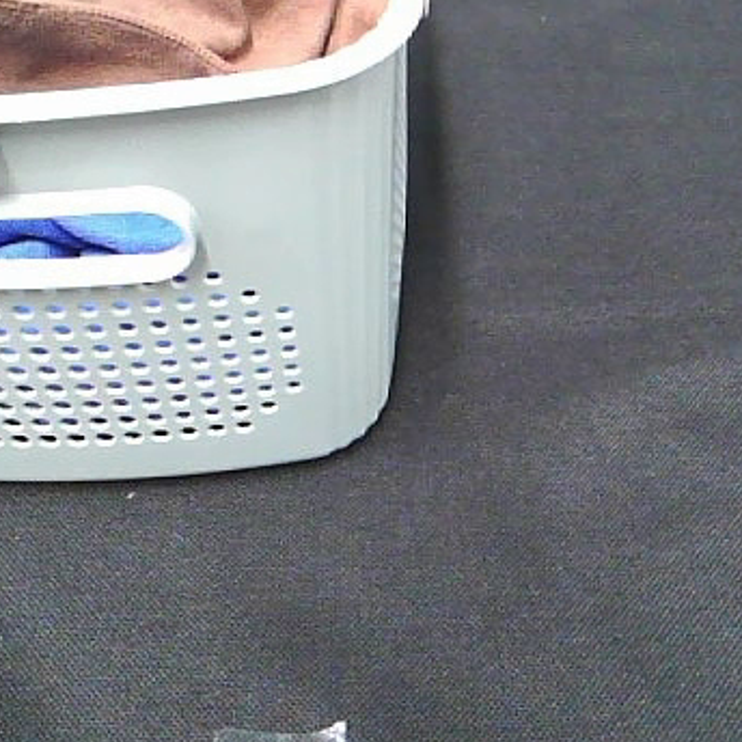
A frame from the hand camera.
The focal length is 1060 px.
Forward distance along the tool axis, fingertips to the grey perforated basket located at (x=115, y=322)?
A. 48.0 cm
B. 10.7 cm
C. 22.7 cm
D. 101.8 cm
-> C
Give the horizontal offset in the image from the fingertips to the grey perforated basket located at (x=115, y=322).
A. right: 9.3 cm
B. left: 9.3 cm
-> B
